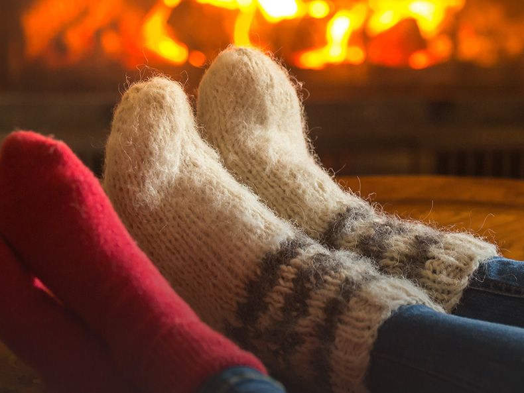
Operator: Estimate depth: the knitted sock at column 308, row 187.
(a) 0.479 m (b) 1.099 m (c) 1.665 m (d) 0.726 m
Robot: b
